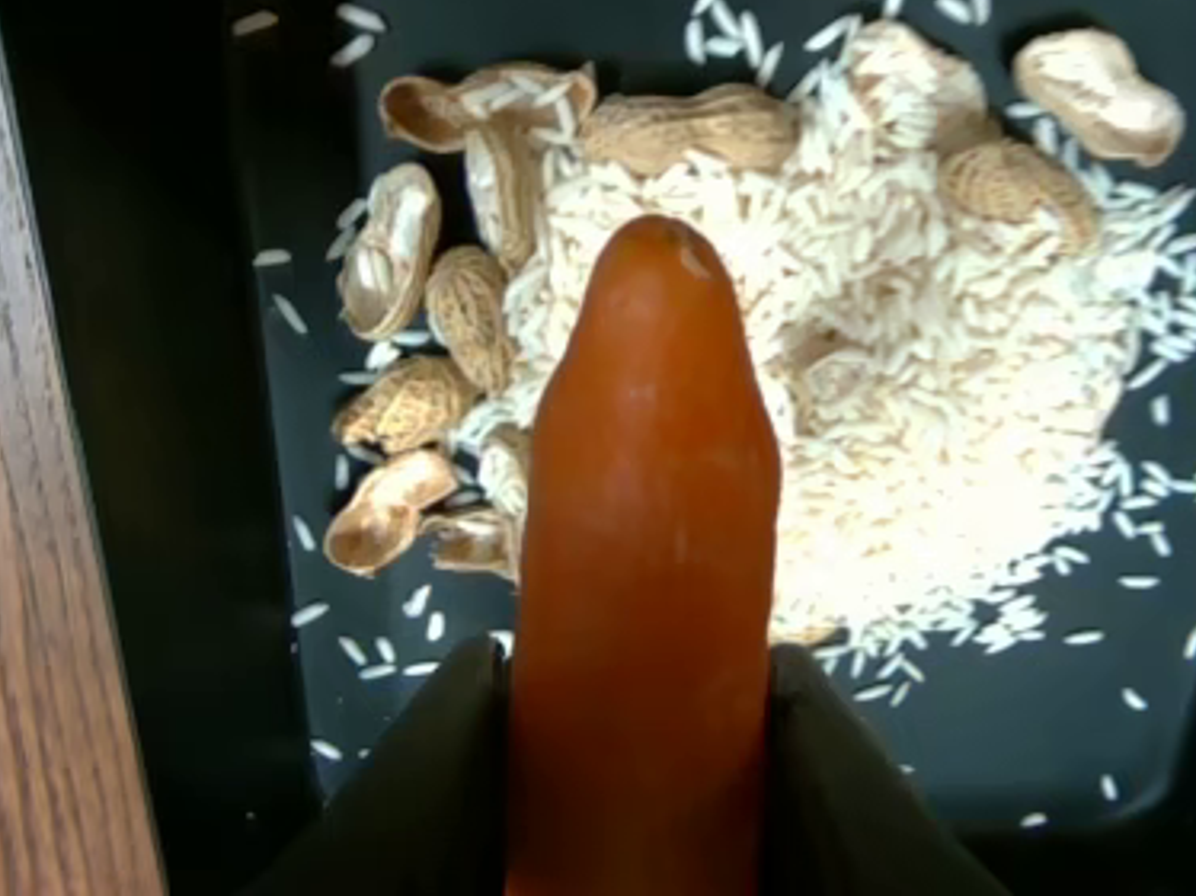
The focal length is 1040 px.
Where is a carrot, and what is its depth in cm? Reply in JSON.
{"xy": [653, 449], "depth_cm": 7.3}
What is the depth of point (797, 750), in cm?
7.3
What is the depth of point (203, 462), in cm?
14.7
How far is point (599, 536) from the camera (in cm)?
7.6
